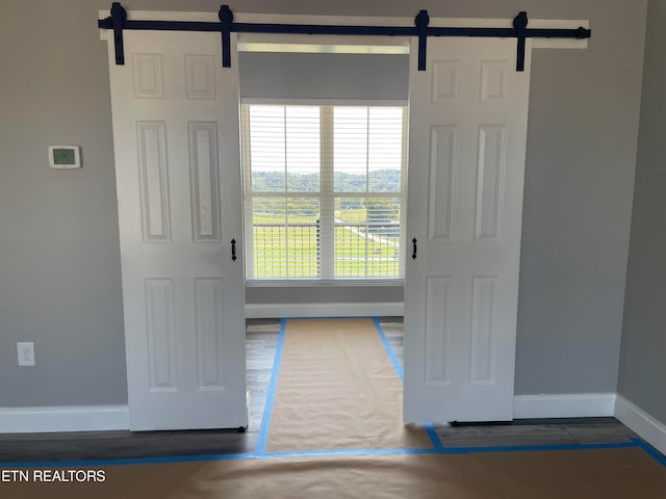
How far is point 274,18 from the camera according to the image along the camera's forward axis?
2.20m

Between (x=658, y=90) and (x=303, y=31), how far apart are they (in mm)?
1917

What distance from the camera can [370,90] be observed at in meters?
4.43

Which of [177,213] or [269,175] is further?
[269,175]

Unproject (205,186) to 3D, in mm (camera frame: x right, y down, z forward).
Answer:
(-684, -338, 2268)

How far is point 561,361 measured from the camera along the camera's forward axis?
2.56m

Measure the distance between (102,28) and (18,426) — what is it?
7.35 ft

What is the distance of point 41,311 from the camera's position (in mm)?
2355

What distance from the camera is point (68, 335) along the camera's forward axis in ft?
7.80

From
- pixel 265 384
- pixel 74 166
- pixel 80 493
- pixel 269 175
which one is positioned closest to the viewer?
pixel 80 493

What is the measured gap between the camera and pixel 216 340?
2375 mm

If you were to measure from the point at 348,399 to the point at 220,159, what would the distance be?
1720 mm

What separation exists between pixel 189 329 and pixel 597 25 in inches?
110

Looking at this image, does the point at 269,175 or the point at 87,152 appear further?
the point at 269,175

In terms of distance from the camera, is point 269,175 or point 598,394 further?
point 269,175

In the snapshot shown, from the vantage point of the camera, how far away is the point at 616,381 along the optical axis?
259cm

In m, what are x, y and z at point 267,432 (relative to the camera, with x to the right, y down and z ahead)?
(-0.37, 1.04, 2.39)

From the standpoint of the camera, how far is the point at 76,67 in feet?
7.18

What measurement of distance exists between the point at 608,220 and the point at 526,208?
1.67 feet

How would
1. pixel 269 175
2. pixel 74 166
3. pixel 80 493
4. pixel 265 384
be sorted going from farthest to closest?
1. pixel 269 175
2. pixel 265 384
3. pixel 74 166
4. pixel 80 493

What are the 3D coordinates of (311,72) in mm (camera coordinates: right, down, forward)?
(-220, -1831, 4359)

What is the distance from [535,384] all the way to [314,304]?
253 centimetres

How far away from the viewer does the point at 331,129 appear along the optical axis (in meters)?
4.50
